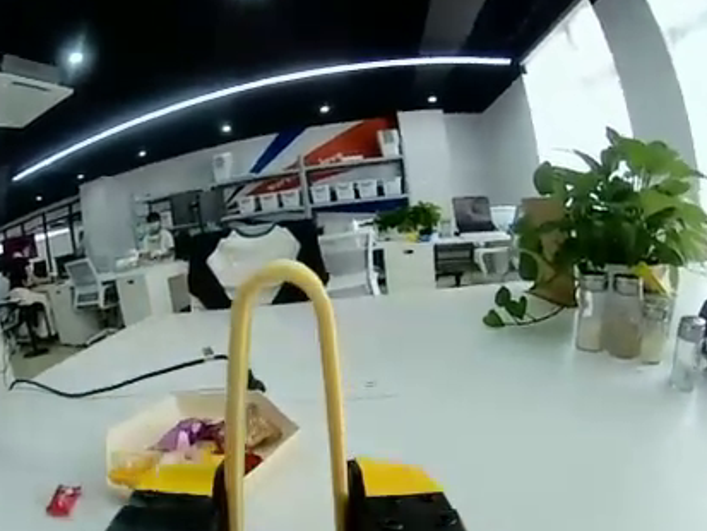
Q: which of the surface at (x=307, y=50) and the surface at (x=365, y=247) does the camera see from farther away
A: the surface at (x=307, y=50)
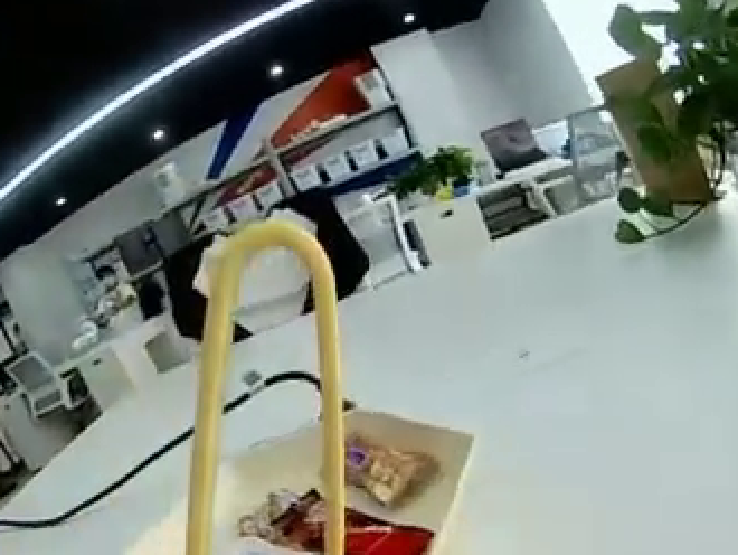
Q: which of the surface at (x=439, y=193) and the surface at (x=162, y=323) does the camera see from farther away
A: the surface at (x=162, y=323)
